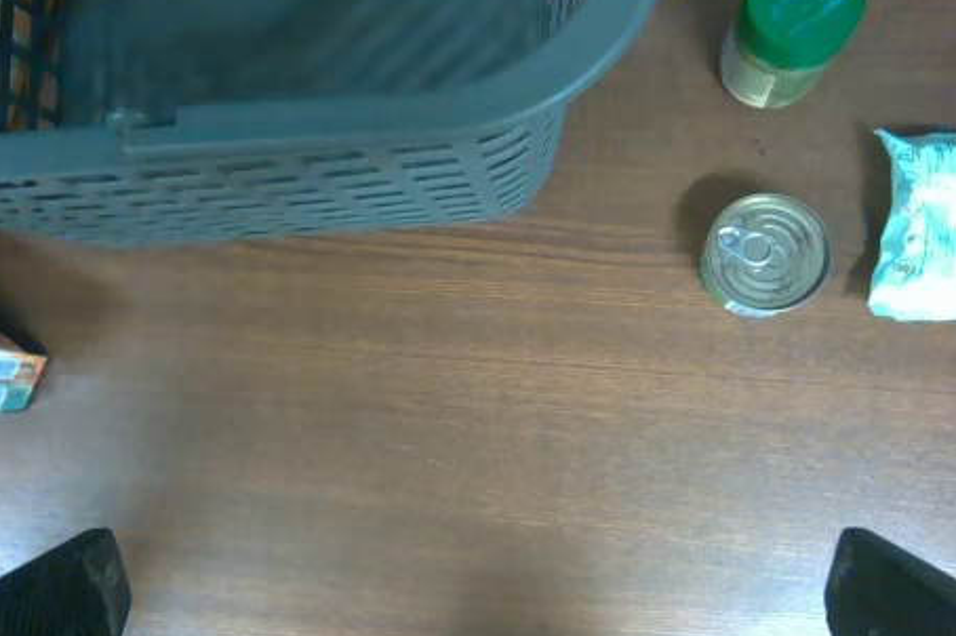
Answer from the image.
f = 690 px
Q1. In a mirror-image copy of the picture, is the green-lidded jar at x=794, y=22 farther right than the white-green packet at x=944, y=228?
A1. yes

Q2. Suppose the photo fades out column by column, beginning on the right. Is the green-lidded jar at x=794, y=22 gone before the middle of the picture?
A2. yes

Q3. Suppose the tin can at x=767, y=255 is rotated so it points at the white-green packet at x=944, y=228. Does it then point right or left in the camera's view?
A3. right

